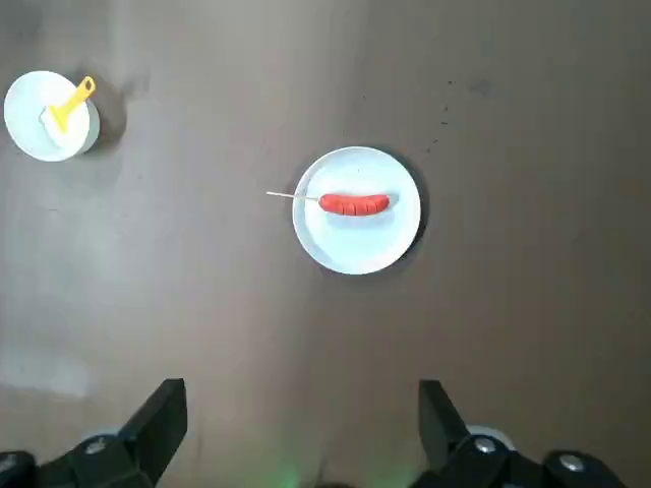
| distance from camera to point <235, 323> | 623 mm |
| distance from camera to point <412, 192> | 564 mm |
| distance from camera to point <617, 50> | 532 mm |
